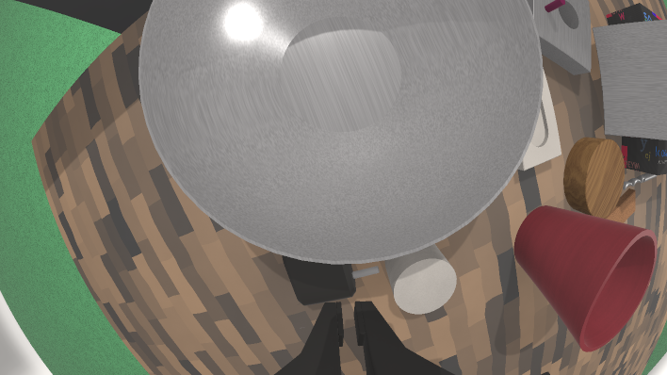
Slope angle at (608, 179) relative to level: 0 degrees
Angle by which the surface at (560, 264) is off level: 83 degrees
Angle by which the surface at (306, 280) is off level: 0 degrees
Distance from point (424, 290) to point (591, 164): 0.14 meters
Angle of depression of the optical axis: 78 degrees
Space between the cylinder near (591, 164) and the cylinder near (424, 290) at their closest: 0.11 meters
